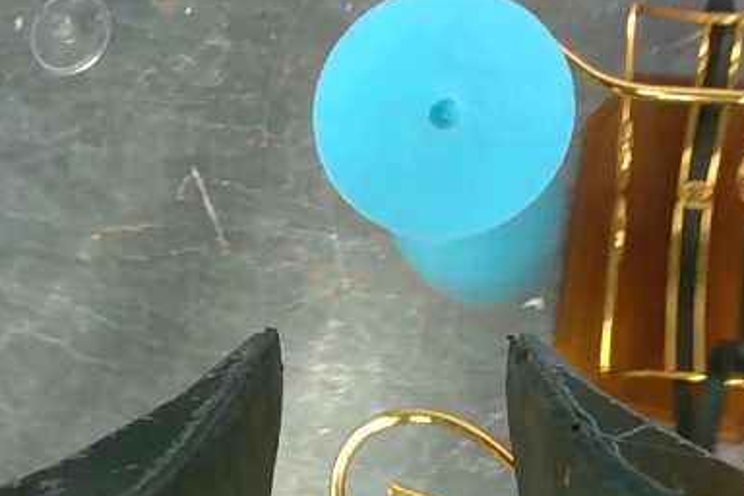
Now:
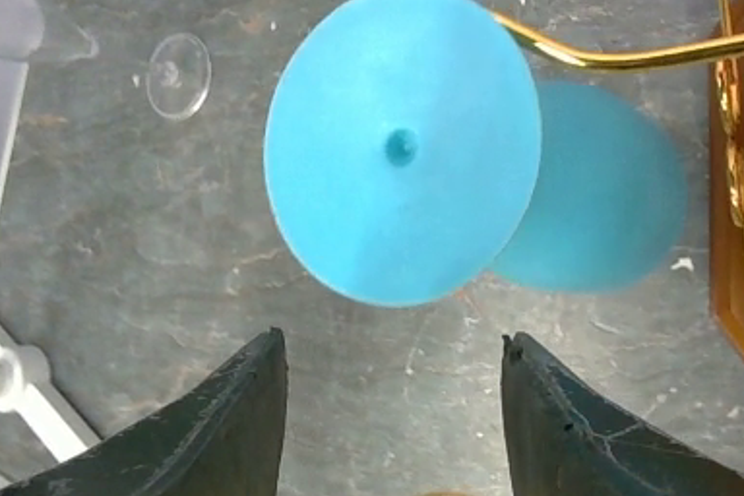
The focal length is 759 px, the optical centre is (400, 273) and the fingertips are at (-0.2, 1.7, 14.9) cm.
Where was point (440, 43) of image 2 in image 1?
[499, 39]
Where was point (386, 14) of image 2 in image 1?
[453, 5]
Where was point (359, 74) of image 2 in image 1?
[420, 47]
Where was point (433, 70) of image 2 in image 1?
[487, 59]
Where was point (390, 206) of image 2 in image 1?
[425, 159]
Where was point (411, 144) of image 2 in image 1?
[452, 113]
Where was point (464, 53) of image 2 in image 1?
[518, 51]
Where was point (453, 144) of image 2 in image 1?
[493, 121]
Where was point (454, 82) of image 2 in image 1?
[503, 72]
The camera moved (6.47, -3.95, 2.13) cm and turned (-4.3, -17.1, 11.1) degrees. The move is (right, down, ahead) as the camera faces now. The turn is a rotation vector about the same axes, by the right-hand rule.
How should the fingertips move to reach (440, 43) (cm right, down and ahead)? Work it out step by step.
Same point in image 1: (499, 39)
Lens distortion: small
With the camera's turn undone = (499, 39) rotated by (4.3, 17.1, -11.1) degrees = (691, -87)
Disparity in x = 691 − 440 = 251 px
Pixels from centre = 691 − 400 = 291 px
Depth = (focal length × move right − pixels from centre × move ahead) / disparity = (759 × 6.47 − 291 × 2.13) / 251 = (4910.73 − 619.83) / 251 = 4290.9 / 251 = 17.1 cm
Right of the camera = (x − centre x) × depth / focal length = (440 − 400) × 17.1 / 759 = 0.9 cm
Down from the camera = (y − centre y) × depth / focal length = (43 − 273) × 17.1 / 759 = -5.2 cm
From the fingertips = (right, down, depth) − fingertips = (0.9, -5.2, 17.1) − (-0.2, 1.7, 14.9) = (1.1, -6.9, 2.2) cm
Is that point where the fingertips would close? no
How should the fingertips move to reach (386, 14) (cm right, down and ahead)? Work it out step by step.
Same point in image 1: (453, 5)
Lens distortion: small
With the camera's turn undone = (453, 5) rotated by (4.3, 17.1, -11.1) degrees = (631, -108)
Disparity in x = 631 − 386 = 245 px
Pixels from centre = 631 − 400 = 231 px
Depth = (focal length × move right − pixels from centre × move ahead) / disparity = (759 × 6.47 − 231 × 2.13) / 245 = (4910.73 − 492.03) / 245 = 4418.7 / 245 = 18.0 cm
Right of the camera = (x − centre x) × depth / focal length = (386 − 400) × 18.0 / 759 = -0.3 cm
Down from the camera = (y − centre y) × depth / focal length = (14 − 273) × 18.0 / 759 = -6.1 cm
From the fingertips = (right, down, depth) − fingertips = (-0.3, -6.1, 18.0) − (-0.2, 1.7, 14.9) = (-0.1, -7.8, 3.1) cm
Is that point where the fingertips would close? no
